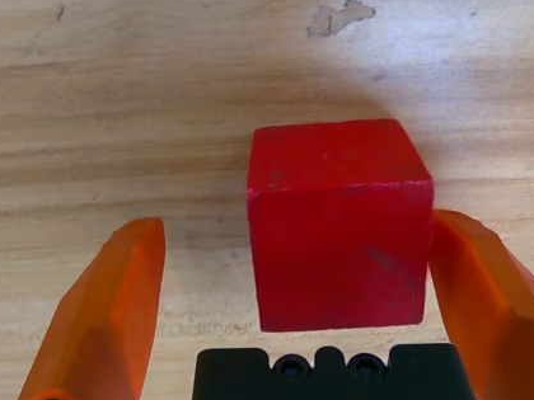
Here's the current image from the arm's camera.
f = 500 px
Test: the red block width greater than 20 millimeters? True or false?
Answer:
true
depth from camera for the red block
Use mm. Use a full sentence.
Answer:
The picture puts the red block at a depth of 101 millimeters.
